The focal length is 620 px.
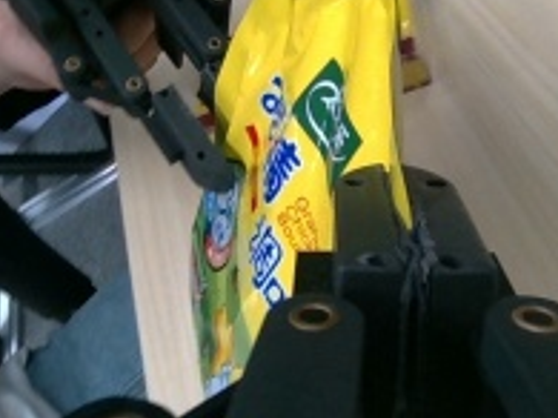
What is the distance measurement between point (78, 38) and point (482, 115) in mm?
167

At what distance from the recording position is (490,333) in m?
0.069

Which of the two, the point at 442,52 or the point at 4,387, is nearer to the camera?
the point at 442,52

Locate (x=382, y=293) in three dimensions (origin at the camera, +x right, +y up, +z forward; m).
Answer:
(0.013, -0.011, 0.079)

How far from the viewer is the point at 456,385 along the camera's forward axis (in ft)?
0.263

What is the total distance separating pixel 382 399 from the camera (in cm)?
8.2

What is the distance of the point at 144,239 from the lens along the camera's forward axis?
342mm

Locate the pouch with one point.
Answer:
[299, 133]

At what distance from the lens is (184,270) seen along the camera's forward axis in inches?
12.49

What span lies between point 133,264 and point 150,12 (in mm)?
136

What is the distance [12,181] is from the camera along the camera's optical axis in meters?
1.626

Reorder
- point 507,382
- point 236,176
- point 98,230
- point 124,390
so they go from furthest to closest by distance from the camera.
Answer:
1. point 98,230
2. point 124,390
3. point 236,176
4. point 507,382

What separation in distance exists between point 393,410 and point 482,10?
0.249m

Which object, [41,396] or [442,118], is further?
[41,396]

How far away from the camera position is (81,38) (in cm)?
23.4

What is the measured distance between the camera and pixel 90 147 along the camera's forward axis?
4.954 ft

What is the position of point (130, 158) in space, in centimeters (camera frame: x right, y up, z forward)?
(-8.8, 3.1, 37.8)

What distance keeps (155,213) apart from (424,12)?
0.583ft
